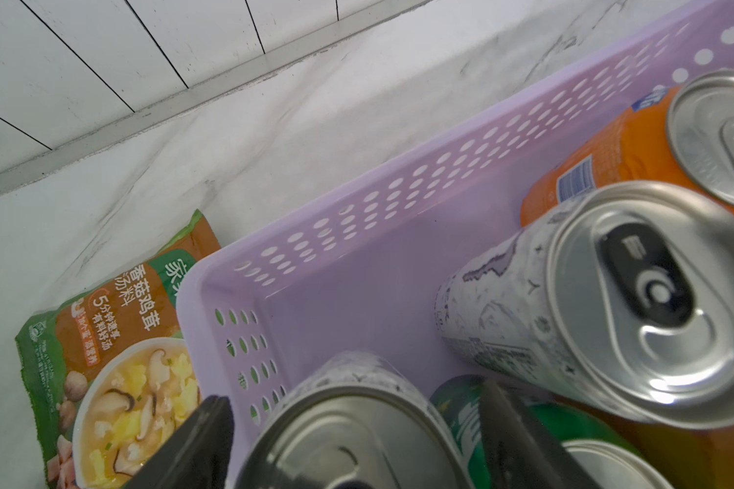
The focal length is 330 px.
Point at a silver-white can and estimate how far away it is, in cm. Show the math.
Pixel: (629, 304)
Edges: (589, 404), (667, 183)
Apparent span = sqrt((667 - 589)^2 + (404 - 183)^2) = 234 px
True span ≈ 5.8 cm
Depth = focal length * true span / apparent span = 330 * 5.8 / 234 = 8.2 cm
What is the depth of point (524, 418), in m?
0.073
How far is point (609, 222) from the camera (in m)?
0.087
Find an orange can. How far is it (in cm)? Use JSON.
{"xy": [704, 135], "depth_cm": 11.5}
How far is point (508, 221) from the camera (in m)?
0.220
